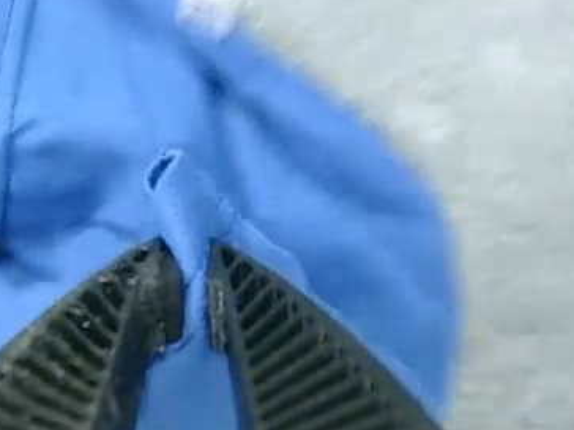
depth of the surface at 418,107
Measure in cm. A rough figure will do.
26 centimeters
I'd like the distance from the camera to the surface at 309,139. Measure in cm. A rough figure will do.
23 centimeters
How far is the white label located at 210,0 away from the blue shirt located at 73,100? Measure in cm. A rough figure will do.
5 centimeters
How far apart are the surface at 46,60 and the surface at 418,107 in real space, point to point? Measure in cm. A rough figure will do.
13 centimeters
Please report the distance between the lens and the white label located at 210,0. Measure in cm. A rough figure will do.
22 centimeters
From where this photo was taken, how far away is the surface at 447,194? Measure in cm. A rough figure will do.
26 centimeters
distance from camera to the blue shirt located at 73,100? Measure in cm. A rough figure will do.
20 centimeters
